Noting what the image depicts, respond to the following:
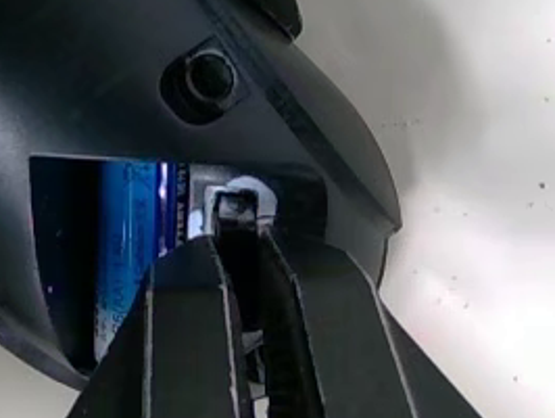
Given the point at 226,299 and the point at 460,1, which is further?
the point at 460,1

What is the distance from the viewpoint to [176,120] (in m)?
0.103

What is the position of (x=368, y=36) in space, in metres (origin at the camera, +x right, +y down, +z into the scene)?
(0.013, -0.026, 0.126)

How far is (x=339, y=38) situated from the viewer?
0.126m

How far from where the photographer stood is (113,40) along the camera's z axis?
0.102m

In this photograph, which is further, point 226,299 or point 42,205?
point 42,205

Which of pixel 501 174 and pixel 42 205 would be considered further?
pixel 501 174

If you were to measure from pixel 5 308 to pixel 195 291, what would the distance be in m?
0.039

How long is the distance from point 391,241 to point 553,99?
0.032 m

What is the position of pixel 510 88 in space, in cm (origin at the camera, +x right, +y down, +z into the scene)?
(3.4, -1.8, 12.8)

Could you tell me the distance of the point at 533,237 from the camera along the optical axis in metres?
0.131

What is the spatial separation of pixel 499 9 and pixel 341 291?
6.3 cm

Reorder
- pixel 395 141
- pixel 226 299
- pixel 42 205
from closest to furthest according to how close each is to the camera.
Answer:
pixel 226 299 → pixel 42 205 → pixel 395 141

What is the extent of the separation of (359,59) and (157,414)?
3.00 inches

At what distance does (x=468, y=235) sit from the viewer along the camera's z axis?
13.2 centimetres

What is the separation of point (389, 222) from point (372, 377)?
5.5cm

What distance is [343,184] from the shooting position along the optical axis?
11.4 cm

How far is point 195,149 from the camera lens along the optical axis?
105 mm

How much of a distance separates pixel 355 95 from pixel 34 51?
0.050 m

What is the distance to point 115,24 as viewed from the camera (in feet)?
0.334

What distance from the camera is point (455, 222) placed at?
0.430ft

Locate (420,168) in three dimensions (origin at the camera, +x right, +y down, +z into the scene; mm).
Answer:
(21, -6, 130)

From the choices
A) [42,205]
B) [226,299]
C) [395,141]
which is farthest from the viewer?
[395,141]
